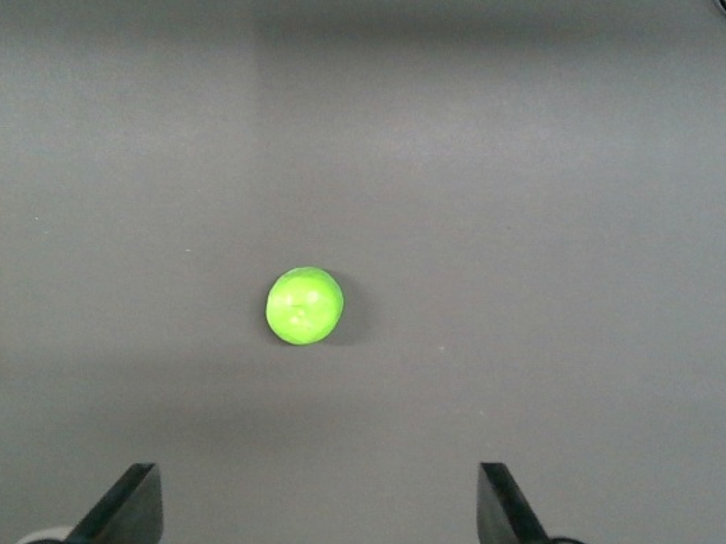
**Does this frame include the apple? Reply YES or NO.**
YES

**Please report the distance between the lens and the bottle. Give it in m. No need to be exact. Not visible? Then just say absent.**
absent

